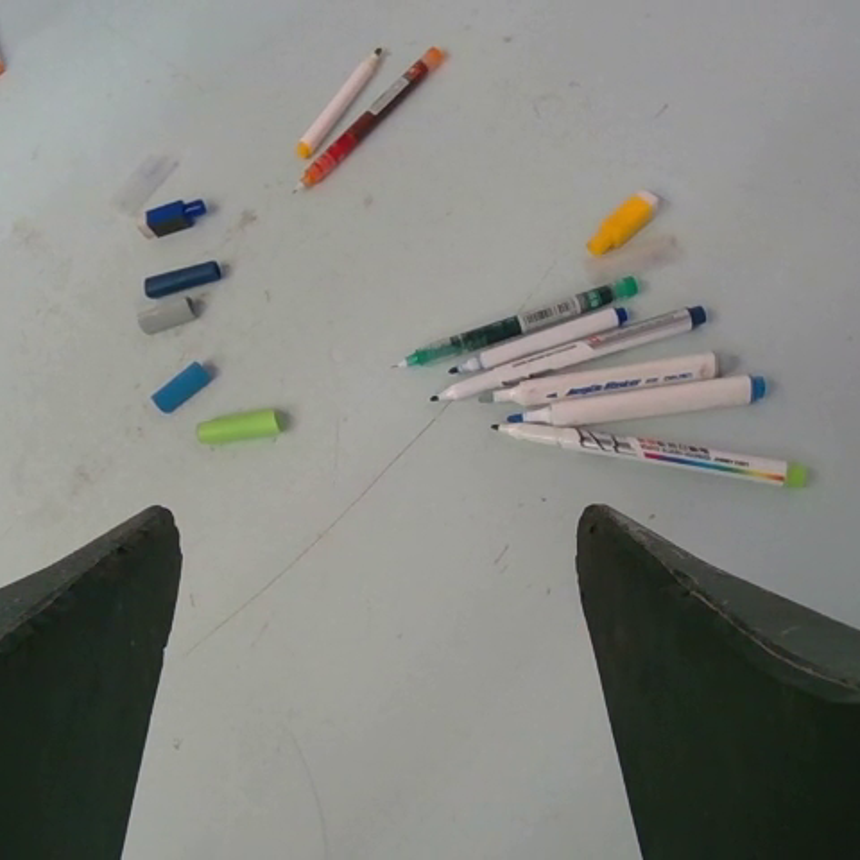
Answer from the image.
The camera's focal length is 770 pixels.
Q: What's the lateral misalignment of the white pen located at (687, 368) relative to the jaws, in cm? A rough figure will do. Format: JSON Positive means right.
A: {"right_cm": 14}
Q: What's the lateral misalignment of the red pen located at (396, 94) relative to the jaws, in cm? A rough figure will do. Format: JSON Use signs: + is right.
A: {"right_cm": 1}
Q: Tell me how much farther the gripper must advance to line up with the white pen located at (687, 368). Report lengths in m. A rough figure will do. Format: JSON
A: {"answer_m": 0.16}
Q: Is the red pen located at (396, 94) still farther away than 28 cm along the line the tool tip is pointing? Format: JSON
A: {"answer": true}
